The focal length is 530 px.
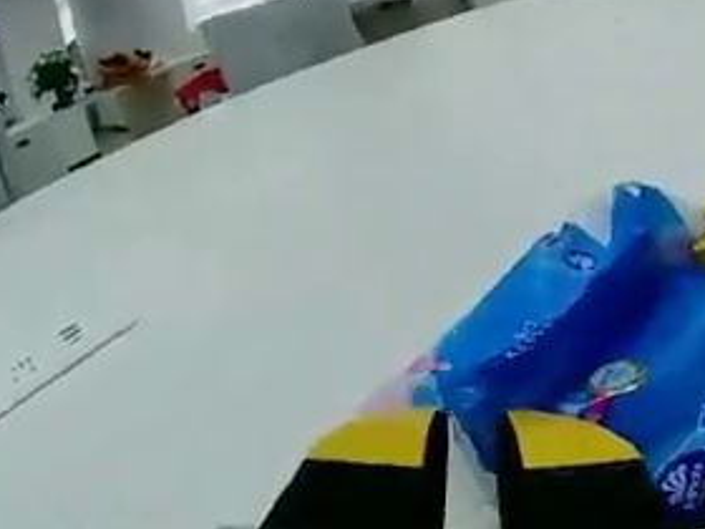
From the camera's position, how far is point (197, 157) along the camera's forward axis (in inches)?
24.11

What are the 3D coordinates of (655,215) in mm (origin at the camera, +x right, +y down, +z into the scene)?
(100, -14, 157)

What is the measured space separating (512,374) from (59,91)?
325.3 centimetres

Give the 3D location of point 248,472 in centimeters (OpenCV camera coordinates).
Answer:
(-4.1, 7.6, 18.4)

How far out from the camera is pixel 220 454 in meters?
0.195

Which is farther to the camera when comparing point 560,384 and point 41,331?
point 41,331

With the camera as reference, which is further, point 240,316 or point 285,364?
point 240,316

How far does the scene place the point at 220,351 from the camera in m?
0.255

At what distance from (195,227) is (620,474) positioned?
0.374 metres

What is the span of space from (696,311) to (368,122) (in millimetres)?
434

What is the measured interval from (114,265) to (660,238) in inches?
14.64

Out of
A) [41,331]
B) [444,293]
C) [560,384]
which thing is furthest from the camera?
[41,331]

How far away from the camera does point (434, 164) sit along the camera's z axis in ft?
1.253

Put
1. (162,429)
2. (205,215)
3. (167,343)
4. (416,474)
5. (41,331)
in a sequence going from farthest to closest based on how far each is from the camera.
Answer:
(205,215), (41,331), (167,343), (162,429), (416,474)

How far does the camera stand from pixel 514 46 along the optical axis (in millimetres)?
710

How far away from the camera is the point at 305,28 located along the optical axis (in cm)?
131.8

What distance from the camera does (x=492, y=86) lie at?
0.538 metres

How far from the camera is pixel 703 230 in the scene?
0.164 meters

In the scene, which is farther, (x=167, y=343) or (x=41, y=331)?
(x=41, y=331)

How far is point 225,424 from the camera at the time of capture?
0.687ft

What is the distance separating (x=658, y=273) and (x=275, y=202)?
11.96 inches

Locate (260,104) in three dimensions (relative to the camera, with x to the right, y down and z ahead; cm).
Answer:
(-15.2, -24.3, 81.5)

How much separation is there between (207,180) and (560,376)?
44.6 cm
